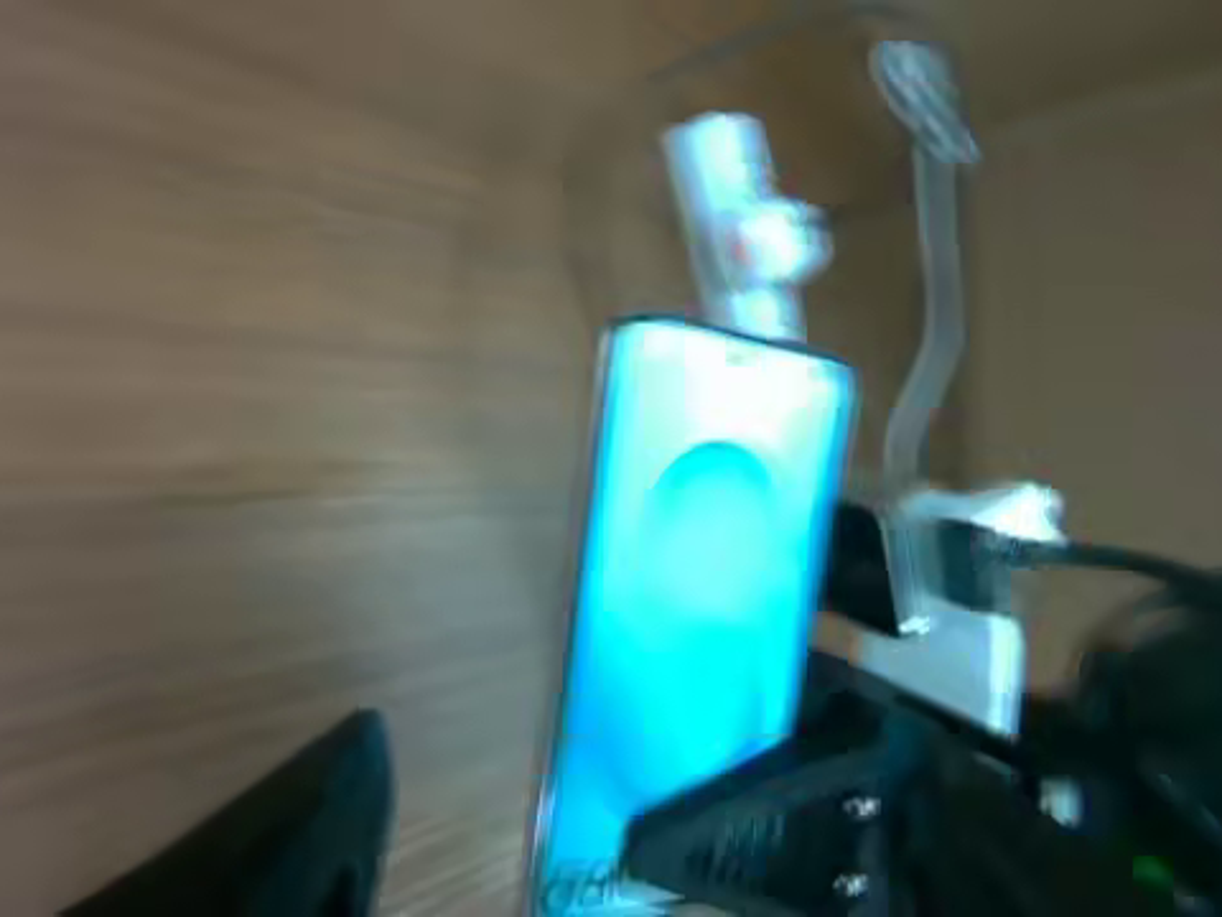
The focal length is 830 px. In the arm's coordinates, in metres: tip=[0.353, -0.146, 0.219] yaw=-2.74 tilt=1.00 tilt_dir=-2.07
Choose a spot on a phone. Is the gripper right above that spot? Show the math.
Phone: at (696, 574)
Where the gripper would land: (31, 614)
Offset right in the image ≈ 0.052 m
Offset up in the image ≈ 0.018 m
Image right, in the arm's axes = (cos(yaw), sin(yaw)) = (cos(-2.74), sin(-2.74)) = (-0.920, -0.391)
Image up, in the arm's axes = (-sin(yaw), cos(yaw)) = (0.391, -0.920)
Move = offset right × image right + offset up × image up = 0.052 × (-0.920, -0.391) + 0.018 × (0.391, -0.920) = (-0.041, -0.037) m
New position = tip + move = (0.353, -0.146) + (-0.041, -0.037) = (0.312, -0.183) m
Length of the move = √((-0.041)² + (-0.037)²) = 0.055 m
Lined up (within 0.02 m)? 0.055 ≥ 0.02, so no
